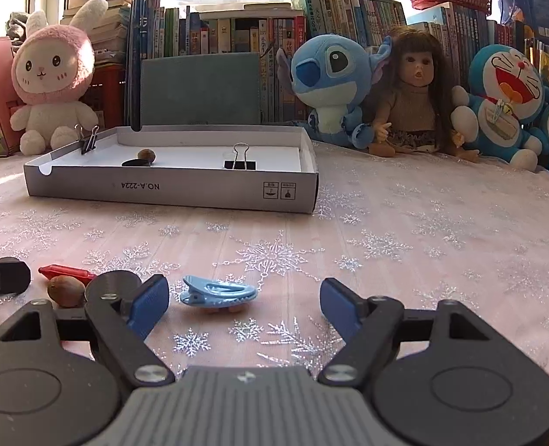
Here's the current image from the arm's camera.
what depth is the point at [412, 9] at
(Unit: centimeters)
That's 59.6 centimeters.
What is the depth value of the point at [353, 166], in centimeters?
40.6 centimeters from the camera.
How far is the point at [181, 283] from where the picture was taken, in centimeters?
Estimated at 17.9 centimeters.
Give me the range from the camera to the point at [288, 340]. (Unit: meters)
0.148 meters or so.
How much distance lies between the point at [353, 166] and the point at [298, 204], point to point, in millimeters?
It's about 171 millimeters.
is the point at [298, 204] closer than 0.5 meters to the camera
yes
